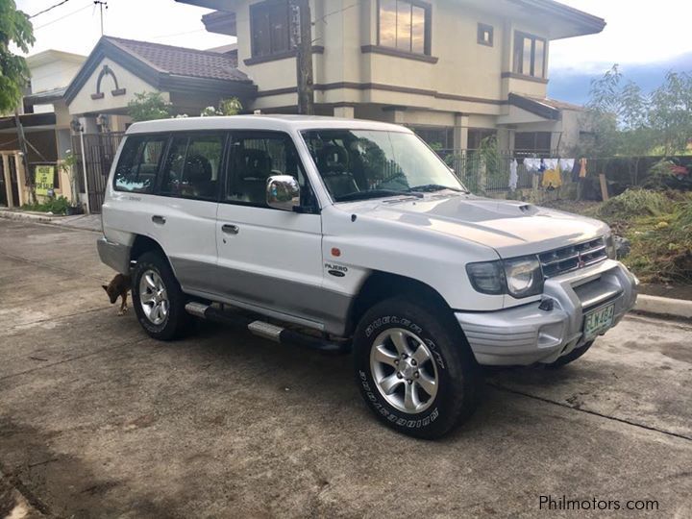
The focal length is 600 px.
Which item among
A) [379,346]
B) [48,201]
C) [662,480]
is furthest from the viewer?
[48,201]

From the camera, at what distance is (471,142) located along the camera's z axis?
67.6ft

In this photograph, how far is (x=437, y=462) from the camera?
345cm

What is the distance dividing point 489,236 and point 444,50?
15.2 meters

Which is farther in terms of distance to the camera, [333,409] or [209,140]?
[209,140]

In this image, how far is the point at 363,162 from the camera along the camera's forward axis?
457 cm

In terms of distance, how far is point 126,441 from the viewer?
377cm

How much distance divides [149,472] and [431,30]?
15.2m

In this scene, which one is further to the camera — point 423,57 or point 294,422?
point 423,57

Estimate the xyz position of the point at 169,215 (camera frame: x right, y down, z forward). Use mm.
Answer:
(-1565, -388, 5297)

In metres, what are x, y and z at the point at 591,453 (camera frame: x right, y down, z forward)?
(1.45, 1.15, 3.53)

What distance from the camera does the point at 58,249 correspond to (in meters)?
11.8

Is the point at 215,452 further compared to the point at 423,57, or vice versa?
the point at 423,57

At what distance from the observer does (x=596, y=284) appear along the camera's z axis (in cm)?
397

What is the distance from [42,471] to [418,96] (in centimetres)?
1437

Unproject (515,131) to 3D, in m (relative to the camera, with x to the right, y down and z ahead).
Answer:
(6.15, -4.65, 21.64)

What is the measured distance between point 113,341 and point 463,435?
11.9 ft

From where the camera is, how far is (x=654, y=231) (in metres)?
8.29

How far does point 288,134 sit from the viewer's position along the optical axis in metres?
4.40

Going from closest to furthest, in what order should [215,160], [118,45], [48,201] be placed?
[215,160], [118,45], [48,201]

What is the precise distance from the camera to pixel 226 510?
3.04 meters

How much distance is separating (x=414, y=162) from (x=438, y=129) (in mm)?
14307

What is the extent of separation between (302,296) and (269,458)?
1.17m
